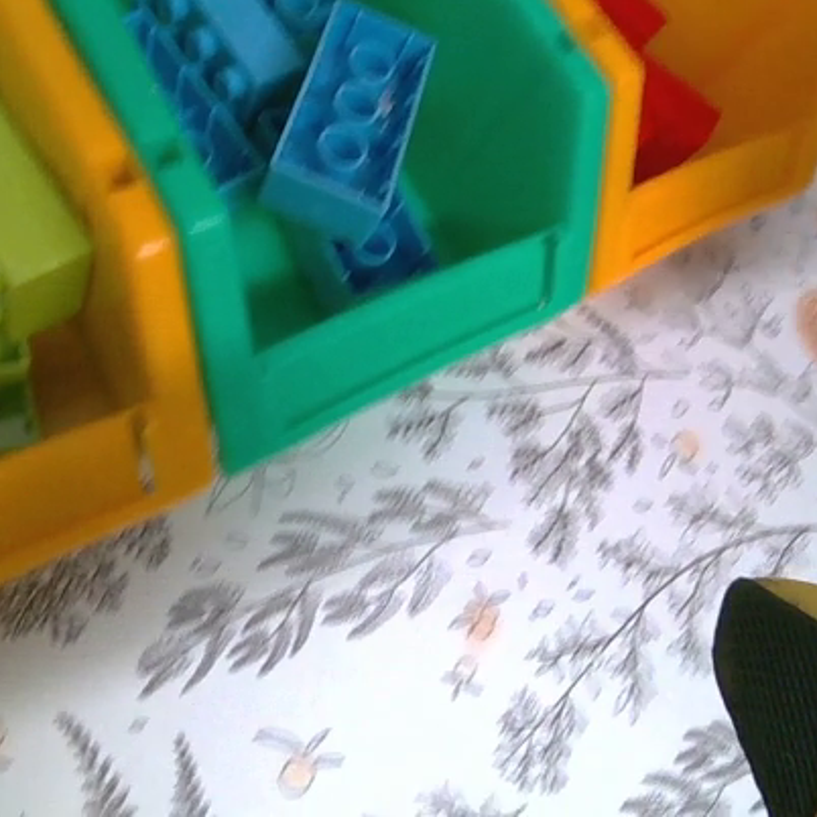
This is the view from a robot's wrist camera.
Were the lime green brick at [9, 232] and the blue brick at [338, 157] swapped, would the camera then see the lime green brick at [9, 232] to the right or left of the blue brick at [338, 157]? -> Right.
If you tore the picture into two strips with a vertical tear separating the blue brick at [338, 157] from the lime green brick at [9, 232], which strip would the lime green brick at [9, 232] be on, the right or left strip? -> Left.
